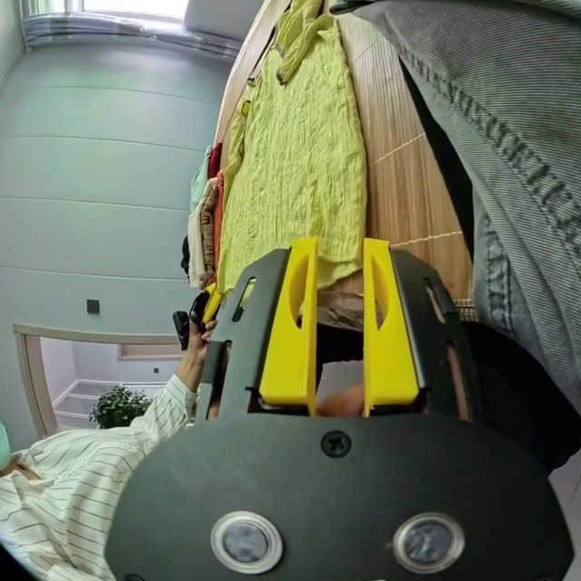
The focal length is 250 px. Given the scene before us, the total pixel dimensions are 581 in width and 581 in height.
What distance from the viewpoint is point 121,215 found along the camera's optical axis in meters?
1.78

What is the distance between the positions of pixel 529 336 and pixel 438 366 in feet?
0.15

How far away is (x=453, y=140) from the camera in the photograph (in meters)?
0.09

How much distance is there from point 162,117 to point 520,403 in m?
2.69

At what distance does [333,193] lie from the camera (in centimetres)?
21.0

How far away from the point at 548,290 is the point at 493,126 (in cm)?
6.5

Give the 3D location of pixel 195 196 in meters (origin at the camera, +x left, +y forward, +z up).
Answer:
(0.541, 1.295, 0.489)

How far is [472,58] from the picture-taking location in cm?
5.0

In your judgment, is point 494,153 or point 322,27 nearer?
point 494,153

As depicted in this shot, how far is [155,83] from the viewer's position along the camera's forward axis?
68.51 inches

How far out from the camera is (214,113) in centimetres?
202.0

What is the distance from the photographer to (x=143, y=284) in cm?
188.4

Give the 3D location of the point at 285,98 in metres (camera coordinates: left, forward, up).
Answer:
(0.023, 0.356, 0.325)

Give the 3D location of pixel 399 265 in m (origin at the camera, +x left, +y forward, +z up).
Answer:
(-0.043, 0.093, 0.009)

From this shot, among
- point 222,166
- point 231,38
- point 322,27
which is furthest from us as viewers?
point 231,38

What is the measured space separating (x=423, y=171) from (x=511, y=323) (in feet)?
0.34

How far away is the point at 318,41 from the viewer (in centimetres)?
25.8

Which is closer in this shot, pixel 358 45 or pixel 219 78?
pixel 358 45

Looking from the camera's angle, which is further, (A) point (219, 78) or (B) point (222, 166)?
(A) point (219, 78)

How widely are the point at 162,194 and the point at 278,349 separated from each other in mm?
2274

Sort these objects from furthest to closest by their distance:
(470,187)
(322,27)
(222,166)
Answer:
(222,166)
(322,27)
(470,187)

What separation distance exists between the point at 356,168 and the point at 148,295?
6.886ft

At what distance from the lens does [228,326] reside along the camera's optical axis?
8.5 cm
